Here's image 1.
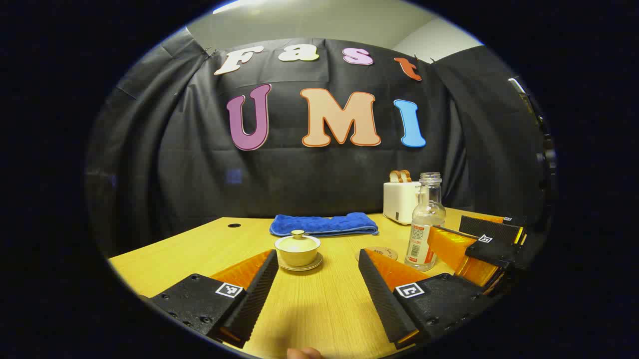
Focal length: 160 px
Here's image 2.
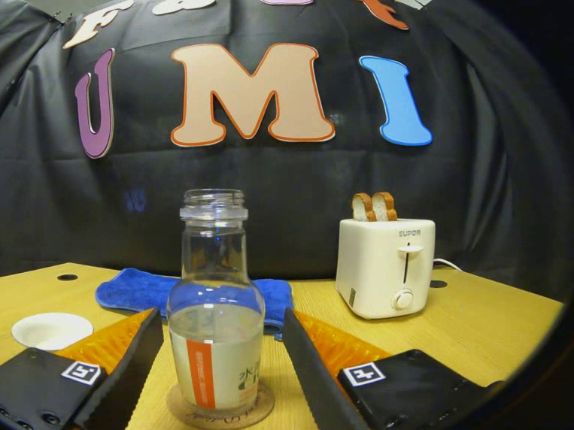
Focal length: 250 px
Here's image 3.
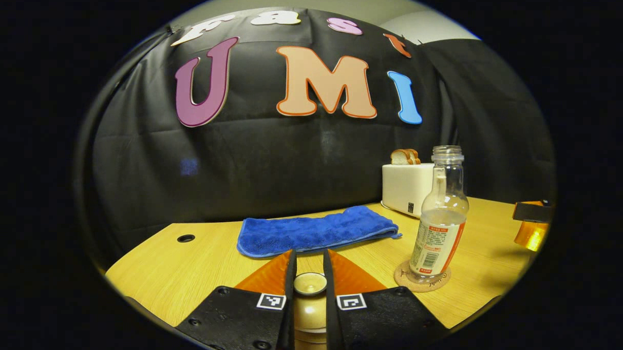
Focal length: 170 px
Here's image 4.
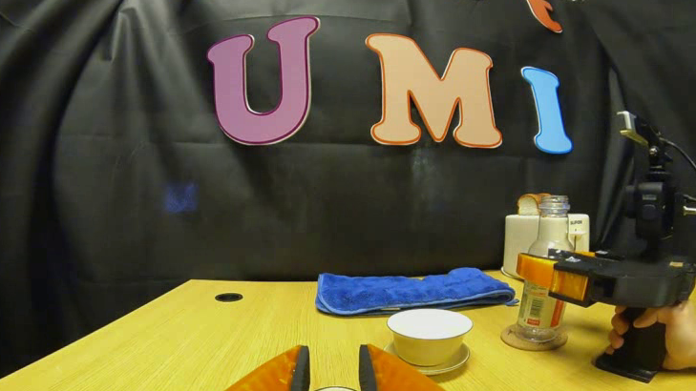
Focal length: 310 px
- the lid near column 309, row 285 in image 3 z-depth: 95 mm.
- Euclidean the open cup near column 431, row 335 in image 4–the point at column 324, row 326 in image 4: 193 mm.
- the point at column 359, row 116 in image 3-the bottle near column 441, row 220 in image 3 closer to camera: The bottle near column 441, row 220 in image 3.
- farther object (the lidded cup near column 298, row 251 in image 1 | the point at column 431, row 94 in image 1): The point at column 431, row 94 in image 1.
